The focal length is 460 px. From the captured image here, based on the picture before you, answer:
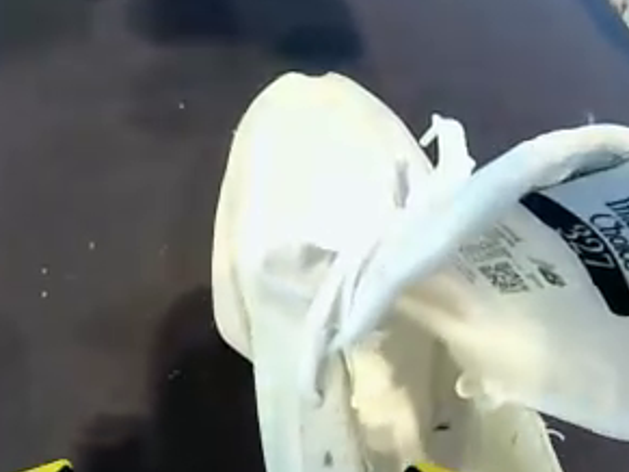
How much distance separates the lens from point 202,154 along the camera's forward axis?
0.739 feet

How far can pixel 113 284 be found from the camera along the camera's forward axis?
19.5 cm

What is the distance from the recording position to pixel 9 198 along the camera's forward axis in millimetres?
201

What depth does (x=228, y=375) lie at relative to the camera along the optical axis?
0.190 metres

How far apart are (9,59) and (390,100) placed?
24.0 centimetres

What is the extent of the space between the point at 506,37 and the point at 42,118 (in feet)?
1.050

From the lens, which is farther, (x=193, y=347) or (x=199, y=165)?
(x=199, y=165)

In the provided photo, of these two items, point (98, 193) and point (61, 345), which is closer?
point (61, 345)

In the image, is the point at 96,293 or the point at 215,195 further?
the point at 215,195

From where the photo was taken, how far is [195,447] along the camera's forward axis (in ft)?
0.576

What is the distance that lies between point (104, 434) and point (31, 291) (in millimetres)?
78

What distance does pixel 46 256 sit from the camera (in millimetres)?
194

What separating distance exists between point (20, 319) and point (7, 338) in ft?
0.039

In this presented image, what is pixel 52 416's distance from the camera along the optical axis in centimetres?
16.8

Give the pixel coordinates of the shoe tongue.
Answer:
[573, 256]

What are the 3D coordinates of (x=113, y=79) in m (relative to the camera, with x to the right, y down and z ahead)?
(-0.112, -0.094, 0.236)

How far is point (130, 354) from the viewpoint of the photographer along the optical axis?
18.5cm

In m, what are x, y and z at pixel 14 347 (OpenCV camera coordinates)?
(-0.139, 0.049, 0.176)
